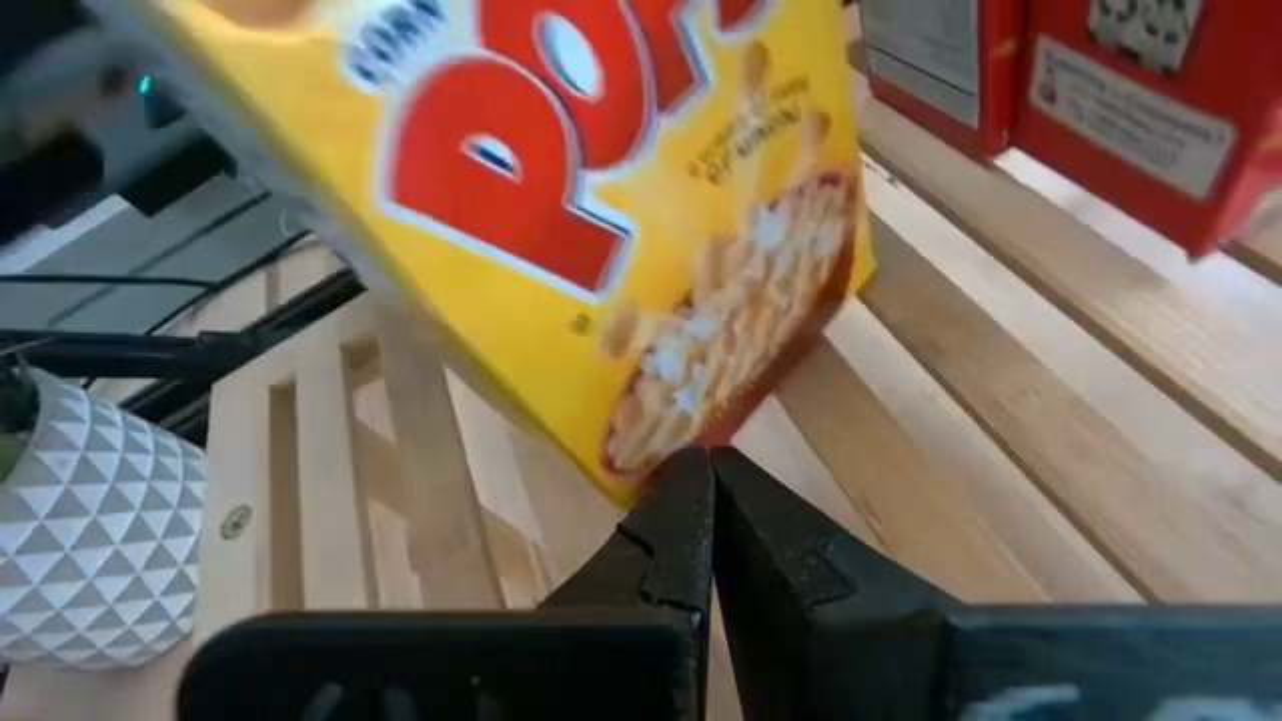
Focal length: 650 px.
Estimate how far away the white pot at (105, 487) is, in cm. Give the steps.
True size ~ 13.6 cm
Edge pixels: (87, 666), (109, 403)
Size in pixels = sqrt((109 - 87)**2 + (666 - 403)**2) = 264 px
Depth = focal length * true size / size in pixels = 650 * 13.6 / 264 = 33.5 cm
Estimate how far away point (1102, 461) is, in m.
0.10
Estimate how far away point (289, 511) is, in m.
0.16
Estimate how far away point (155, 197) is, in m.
0.67
